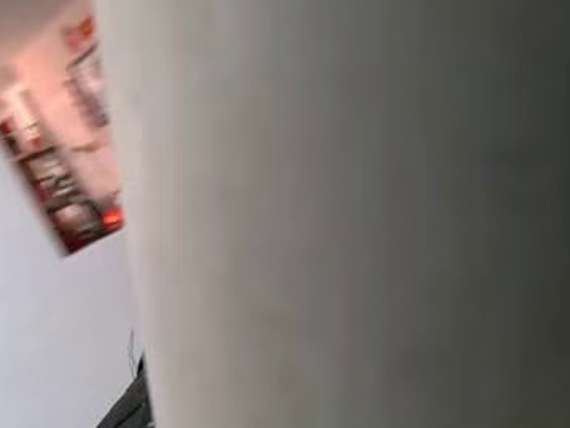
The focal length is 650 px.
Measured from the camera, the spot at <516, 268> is 1.8 inches away.
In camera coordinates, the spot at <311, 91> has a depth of 1.8 inches.
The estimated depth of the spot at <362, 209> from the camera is 1.9 inches.
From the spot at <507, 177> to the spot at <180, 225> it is 1.0 inches.
